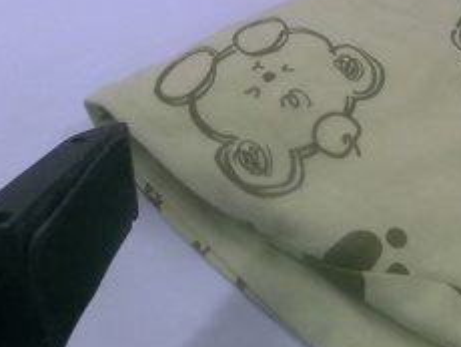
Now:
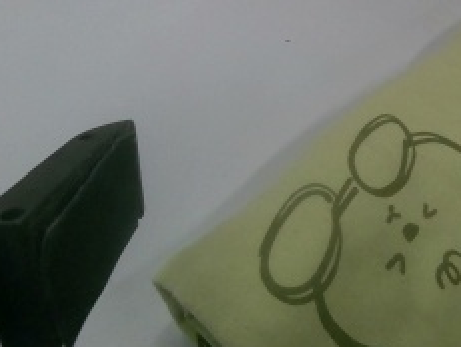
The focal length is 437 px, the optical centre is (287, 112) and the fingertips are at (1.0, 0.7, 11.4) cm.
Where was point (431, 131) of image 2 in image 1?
[305, 26]
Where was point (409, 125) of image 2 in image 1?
[289, 22]
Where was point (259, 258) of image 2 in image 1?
[156, 82]
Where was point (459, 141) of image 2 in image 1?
[325, 33]
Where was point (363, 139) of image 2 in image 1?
[250, 27]
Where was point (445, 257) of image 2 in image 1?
[290, 92]
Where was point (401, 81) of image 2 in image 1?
out of view
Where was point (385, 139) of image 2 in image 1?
[267, 28]
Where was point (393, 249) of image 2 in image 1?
[253, 84]
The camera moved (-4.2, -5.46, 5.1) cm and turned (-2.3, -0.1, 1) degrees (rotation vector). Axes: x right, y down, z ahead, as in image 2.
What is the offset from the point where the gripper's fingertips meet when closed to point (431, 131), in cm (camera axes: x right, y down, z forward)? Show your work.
In image 1: (305, 26)
Lens distortion: small
With the camera's turn undone = (305, 26) rotated by (2.3, 0.1, -1) degrees = (304, 7)
Disparity in x = 304 - 431 = -127 px
Pixels from centre = 304 - 287 = 17 px
Depth = (focal length * move right - pixels from centre * move ahead) / disparity = (437 * (-4.2) - 17 * 5.1) / (-127) = (-1835.4 - 86.7) / (-127) = -1922.1 / (-127) = 15.1 cm
Right of the camera = (x - centre x) * depth / focal length = (431 - 287) * 15.1 / 437 = 5.0 cm
Down from the camera = (y - centre y) * depth / focal length = (131 - 112) * 15.1 / 437 = 0.7 cm
Offset = (right, down, depth) - fingertips = (5.0, 0.7, 15.1) - (1.0, 0.7, 11.4) = (4.0, 0.0, 3.7) cm
Between the fingers? no
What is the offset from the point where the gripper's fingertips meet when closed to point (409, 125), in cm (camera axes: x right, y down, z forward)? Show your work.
In image 1: (289, 22)
Lens distortion: small
With the camera's turn undone = (289, 22) rotated by (2.3, 0.1, -1) degrees = (288, 4)
Disparity in x = 288 - 409 = -121 px
Pixels from centre = 288 - 287 = 1 px
Depth = (focal length * move right - pixels from centre * move ahead) / disparity = (437 * (-4.2) - 1 * 5.1) / (-121) = (-1835.4 - 5.1) / (-121) = -1840.5 / (-121) = 15.2 cm
Right of the camera = (x - centre x) * depth / focal length = (409 - 287) * 15.2 / 437 = 4.2 cm
Down from the camera = (y - centre y) * depth / focal length = (125 - 112) * 15.2 / 437 = 0.5 cm
Offset = (right, down, depth) - fingertips = (4.2, 0.5, 15.2) - (1.0, 0.7, 11.4) = (3.2, -0.2, 3.8) cm
Between the fingers? no
